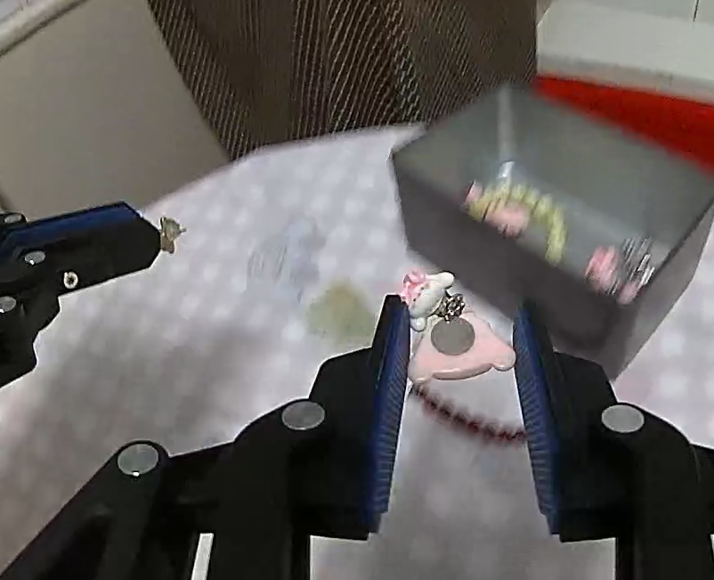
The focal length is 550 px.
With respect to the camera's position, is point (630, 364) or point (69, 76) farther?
point (69, 76)

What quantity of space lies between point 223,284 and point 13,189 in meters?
0.598

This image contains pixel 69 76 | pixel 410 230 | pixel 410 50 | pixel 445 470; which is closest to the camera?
pixel 445 470

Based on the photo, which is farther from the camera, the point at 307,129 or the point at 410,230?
the point at 307,129

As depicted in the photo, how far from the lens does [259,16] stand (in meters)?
0.717

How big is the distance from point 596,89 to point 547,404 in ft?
3.467

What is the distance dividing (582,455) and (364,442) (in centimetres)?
3.1

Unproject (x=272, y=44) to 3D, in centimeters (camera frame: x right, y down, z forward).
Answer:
(-13.4, -35.0, 74.3)

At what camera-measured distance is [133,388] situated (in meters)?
0.291

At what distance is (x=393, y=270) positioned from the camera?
309 millimetres

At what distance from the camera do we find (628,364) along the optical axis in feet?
0.788

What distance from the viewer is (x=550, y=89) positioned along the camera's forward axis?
3.300 feet

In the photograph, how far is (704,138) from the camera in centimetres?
89.1

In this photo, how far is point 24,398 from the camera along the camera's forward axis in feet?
0.977

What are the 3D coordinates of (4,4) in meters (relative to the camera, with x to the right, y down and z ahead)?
(-0.590, -0.399, 0.659)

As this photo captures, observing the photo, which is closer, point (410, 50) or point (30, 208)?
point (410, 50)

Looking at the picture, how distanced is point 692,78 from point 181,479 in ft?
3.632

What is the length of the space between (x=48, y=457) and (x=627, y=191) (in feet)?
1.165

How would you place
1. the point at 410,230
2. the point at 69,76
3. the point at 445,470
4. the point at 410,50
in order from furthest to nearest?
the point at 69,76 → the point at 410,50 → the point at 410,230 → the point at 445,470

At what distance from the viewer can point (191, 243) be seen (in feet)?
1.170

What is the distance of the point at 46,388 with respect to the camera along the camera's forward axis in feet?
0.986

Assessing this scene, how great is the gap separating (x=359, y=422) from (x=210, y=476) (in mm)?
24

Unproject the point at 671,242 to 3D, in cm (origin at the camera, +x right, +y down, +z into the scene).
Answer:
(16.6, -2.0, 25.8)
